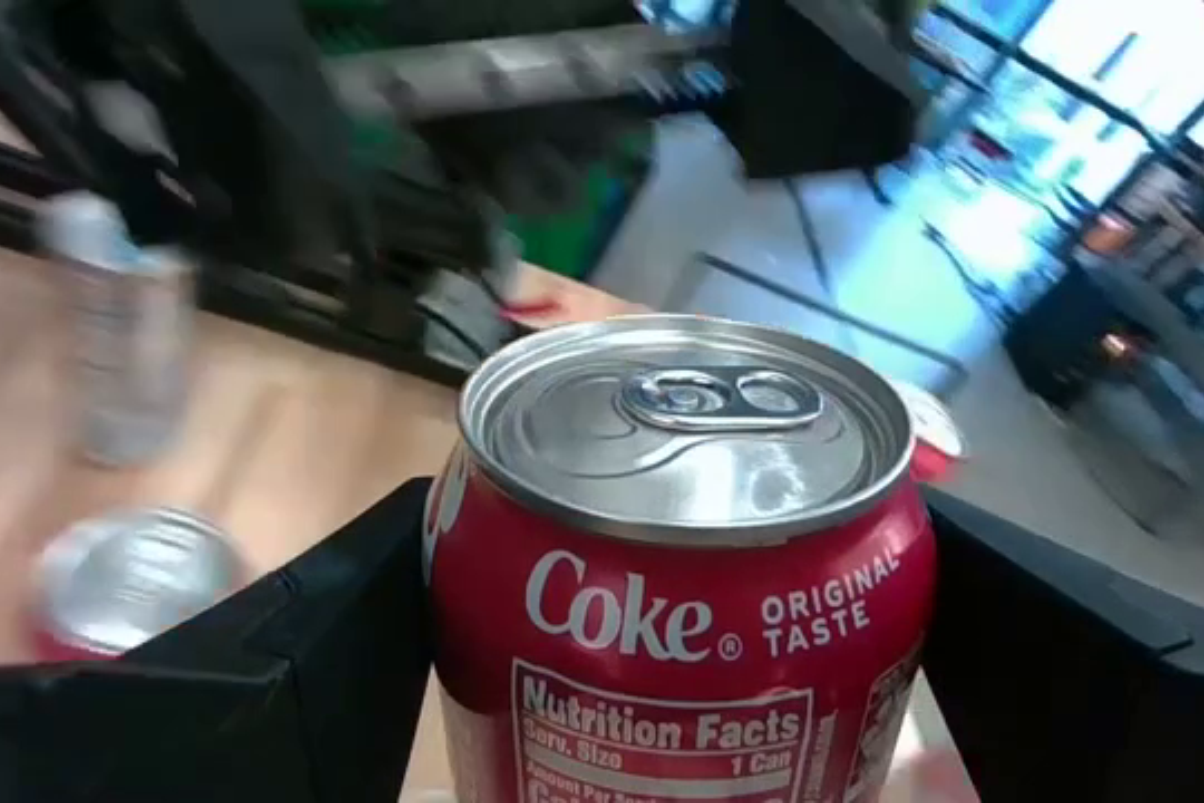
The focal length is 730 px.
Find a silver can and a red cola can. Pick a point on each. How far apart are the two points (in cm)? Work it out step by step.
Silver can: pixel (130, 293), depth: about 30.7 cm
Red cola can: pixel (681, 549), depth: about 7.0 cm
Gap across the image: about 22.3 cm
Depth gap = 30.7 - 7.0 = 23.7 cm
Straight-line distance = sqrt(gap across the image^2 + depth gap^2) = sqrt(22.3^2 + 23.7^2) = 32.5 cm
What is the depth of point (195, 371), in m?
0.440
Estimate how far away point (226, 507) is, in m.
0.388
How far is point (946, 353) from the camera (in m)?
3.032
